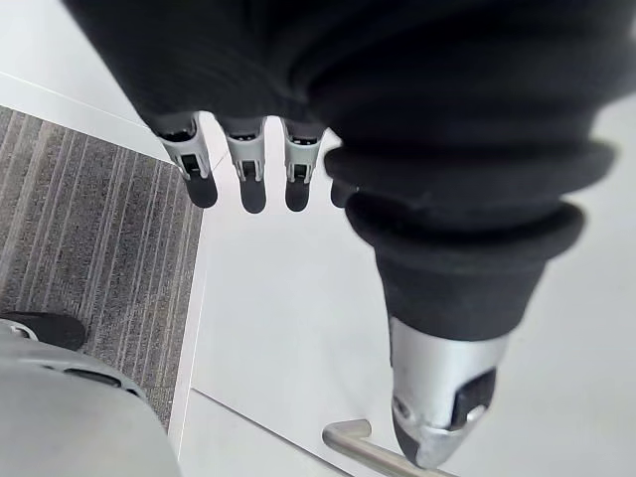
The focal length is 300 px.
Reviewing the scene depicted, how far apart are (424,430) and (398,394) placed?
1.1 centimetres

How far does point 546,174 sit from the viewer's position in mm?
45

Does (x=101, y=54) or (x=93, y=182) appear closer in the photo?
(x=101, y=54)

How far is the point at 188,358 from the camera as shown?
53.1 centimetres

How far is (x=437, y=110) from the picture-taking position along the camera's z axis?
4.4cm

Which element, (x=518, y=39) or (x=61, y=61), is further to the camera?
(x=61, y=61)

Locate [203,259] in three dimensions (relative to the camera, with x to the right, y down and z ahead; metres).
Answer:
(-0.240, 0.025, 0.584)

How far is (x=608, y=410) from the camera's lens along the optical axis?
106mm

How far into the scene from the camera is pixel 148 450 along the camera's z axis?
4.44 inches

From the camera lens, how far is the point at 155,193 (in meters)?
0.569

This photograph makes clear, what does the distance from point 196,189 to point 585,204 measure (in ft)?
0.590

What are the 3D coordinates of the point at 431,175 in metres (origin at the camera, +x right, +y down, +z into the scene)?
(0.017, -0.012, 0.048)

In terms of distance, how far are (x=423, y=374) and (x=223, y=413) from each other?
0.409 m

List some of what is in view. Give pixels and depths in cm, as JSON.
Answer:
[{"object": "floor", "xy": [98, 248], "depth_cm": 50.7}]

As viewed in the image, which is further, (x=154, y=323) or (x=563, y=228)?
(x=154, y=323)

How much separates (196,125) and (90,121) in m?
0.548

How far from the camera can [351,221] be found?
7.0 centimetres

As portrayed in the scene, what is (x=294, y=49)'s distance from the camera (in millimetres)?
48
